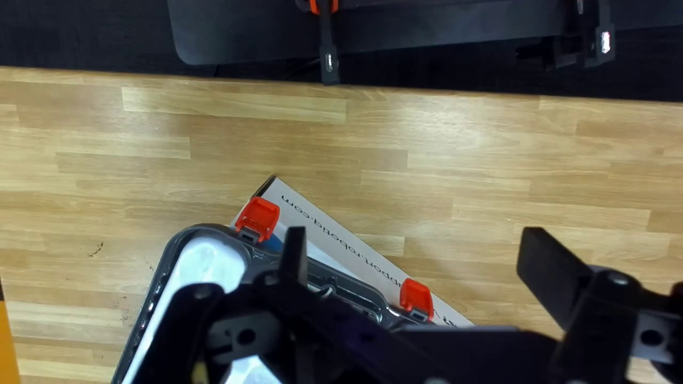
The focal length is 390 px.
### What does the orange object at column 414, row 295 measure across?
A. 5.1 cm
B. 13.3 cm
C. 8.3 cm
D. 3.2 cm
D

